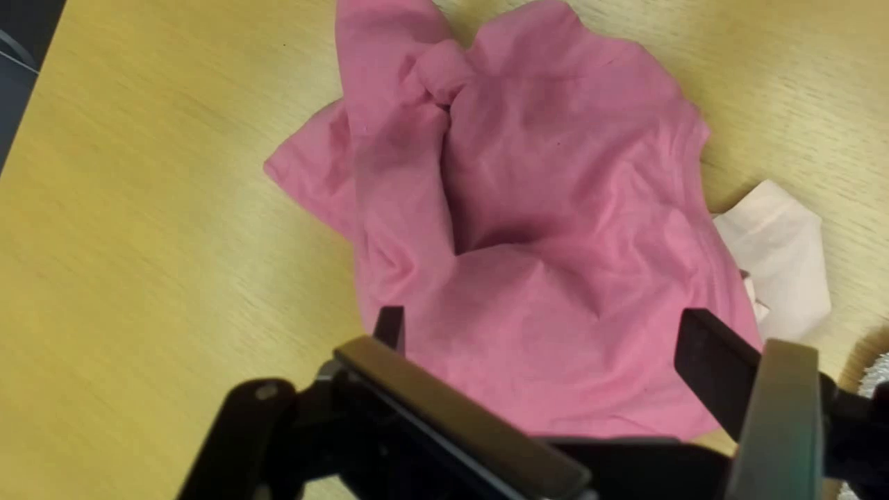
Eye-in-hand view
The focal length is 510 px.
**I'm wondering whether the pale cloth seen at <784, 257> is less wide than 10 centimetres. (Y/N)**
Y

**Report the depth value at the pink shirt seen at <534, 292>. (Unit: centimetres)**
25.9 centimetres

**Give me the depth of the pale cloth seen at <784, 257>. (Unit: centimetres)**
27.5 centimetres

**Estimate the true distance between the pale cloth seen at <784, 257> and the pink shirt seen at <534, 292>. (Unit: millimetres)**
140 millimetres

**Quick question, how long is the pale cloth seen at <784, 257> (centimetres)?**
8.4 centimetres

